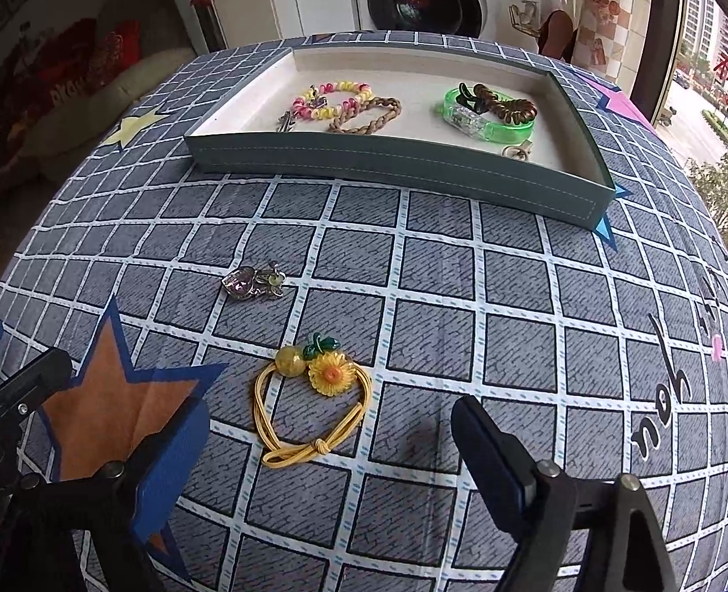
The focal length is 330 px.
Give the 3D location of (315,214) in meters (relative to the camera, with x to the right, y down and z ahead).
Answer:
(-0.027, -0.047, 0.185)

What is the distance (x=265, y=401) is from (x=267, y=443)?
0.063 feet

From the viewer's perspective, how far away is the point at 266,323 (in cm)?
15.1

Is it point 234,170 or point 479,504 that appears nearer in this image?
point 479,504

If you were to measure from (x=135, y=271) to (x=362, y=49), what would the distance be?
310mm

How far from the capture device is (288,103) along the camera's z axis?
267mm

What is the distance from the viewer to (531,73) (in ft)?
0.83

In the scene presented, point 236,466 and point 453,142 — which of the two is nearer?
point 236,466

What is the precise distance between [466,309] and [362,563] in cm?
11.8

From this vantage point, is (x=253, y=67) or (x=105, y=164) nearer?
(x=105, y=164)

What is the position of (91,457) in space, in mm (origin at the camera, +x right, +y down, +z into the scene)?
(-141, 84, 113)

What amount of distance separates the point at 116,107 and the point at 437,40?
102.8 cm

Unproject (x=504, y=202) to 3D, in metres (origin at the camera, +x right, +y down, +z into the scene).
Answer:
(0.086, -0.056, 0.182)

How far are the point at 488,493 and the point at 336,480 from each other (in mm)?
61

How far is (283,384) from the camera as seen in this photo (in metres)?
0.14

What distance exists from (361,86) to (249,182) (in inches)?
5.60

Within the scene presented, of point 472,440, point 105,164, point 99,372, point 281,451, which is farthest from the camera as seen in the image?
point 105,164

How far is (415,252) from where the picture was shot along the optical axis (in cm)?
16.7

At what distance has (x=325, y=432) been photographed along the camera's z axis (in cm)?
12.4

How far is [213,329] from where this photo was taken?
0.15 metres

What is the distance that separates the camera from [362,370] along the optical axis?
0.447 feet

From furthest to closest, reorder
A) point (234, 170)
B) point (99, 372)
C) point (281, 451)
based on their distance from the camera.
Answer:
point (234, 170)
point (99, 372)
point (281, 451)

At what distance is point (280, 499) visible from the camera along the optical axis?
10.9 cm
